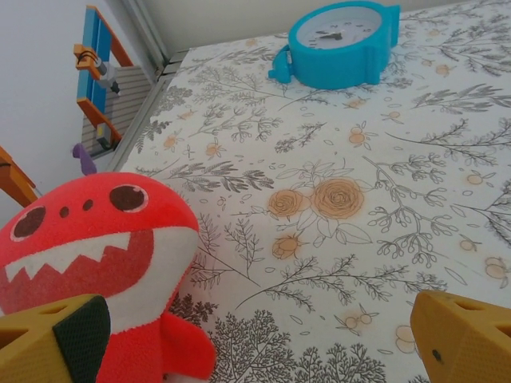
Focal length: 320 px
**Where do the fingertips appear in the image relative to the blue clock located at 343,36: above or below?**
below

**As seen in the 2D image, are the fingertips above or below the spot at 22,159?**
below

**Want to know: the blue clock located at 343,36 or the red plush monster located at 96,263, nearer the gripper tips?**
the red plush monster

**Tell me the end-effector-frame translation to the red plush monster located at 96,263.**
3.3 inches to the left, 1.3 inches down and 2.4 inches forward

